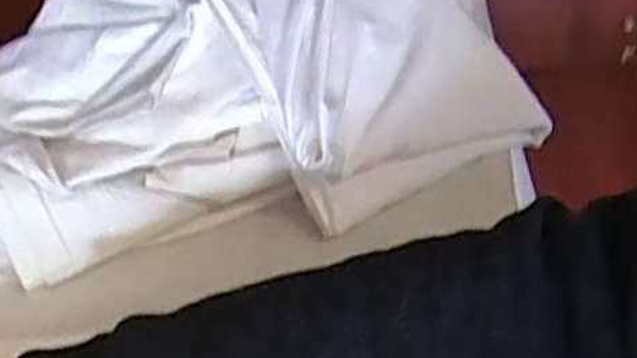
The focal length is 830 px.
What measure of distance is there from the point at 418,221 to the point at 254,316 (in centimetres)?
18.1

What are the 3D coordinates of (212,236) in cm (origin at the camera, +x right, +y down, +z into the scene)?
(-6.5, 3.5, 52.2)

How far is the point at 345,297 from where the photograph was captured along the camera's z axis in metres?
0.37

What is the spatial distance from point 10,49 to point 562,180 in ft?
4.87

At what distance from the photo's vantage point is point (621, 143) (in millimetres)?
1818

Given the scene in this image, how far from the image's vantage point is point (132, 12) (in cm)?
57.8

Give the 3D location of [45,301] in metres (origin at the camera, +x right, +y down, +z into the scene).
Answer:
(-0.159, 0.071, 0.504)

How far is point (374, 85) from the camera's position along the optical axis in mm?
544

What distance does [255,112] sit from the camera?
52.8cm

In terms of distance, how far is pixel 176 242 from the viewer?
1.707ft

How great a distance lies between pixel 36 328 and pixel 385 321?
231 mm

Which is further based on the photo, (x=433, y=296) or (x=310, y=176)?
(x=310, y=176)

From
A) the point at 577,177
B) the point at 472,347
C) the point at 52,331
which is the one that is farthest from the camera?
the point at 577,177

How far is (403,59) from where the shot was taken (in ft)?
1.87

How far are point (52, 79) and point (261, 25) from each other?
0.466 feet

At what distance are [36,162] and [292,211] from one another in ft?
0.51

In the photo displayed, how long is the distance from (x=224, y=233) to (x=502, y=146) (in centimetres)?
19.5

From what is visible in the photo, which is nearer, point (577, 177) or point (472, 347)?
point (472, 347)

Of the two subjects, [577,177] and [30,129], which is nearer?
[30,129]

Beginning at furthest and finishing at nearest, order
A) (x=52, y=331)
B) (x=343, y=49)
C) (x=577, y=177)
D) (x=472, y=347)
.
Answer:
(x=577, y=177) > (x=343, y=49) > (x=52, y=331) > (x=472, y=347)

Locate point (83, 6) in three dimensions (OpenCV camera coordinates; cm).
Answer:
(-16.1, -12.0, 57.7)

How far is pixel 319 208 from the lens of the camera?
1.657 ft

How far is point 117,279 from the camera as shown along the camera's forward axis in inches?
19.98
